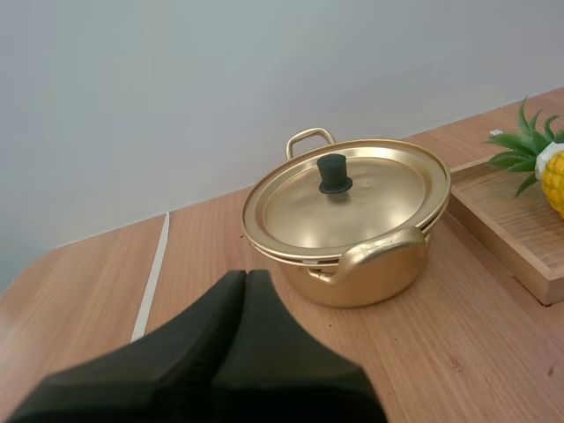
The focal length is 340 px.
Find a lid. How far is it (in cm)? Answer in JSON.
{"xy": [336, 197], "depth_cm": 27.4}
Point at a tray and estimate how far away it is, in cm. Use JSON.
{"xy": [520, 229], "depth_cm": 28.5}
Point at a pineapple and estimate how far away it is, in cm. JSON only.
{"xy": [535, 153], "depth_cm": 28.9}
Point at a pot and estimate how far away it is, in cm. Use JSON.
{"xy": [345, 215], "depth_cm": 25.5}
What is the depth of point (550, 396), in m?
0.19
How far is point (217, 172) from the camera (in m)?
0.49
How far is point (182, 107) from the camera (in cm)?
43.2
